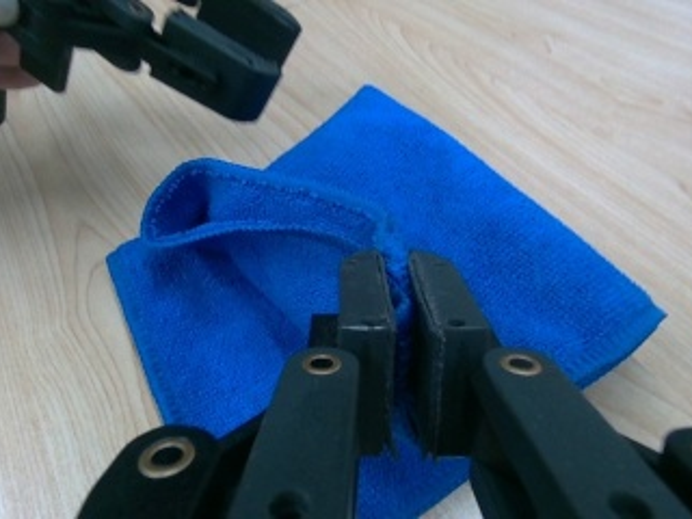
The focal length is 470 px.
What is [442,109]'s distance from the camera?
0.856ft

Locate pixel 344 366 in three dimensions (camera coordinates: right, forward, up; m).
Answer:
(0.000, 0.067, -0.015)

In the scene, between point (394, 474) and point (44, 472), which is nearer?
point (394, 474)

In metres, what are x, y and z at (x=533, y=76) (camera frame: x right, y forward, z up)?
(0.111, 0.276, 0.108)

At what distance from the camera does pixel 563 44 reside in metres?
0.297

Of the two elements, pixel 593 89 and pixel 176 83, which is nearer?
pixel 176 83

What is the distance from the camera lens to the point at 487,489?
65 millimetres

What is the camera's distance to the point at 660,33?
299 millimetres

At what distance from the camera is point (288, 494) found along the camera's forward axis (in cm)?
4.7

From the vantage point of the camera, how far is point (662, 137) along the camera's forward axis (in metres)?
0.235

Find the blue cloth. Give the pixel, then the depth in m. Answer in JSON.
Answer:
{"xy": [498, 249], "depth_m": 0.164}

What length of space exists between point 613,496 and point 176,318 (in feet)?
0.522

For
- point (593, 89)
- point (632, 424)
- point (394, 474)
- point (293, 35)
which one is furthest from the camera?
point (593, 89)

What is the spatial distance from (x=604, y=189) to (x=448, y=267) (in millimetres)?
158

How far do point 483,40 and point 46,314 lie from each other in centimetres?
29.2

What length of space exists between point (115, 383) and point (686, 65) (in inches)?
13.51

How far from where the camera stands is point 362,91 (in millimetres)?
210

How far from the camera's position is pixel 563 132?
241 mm
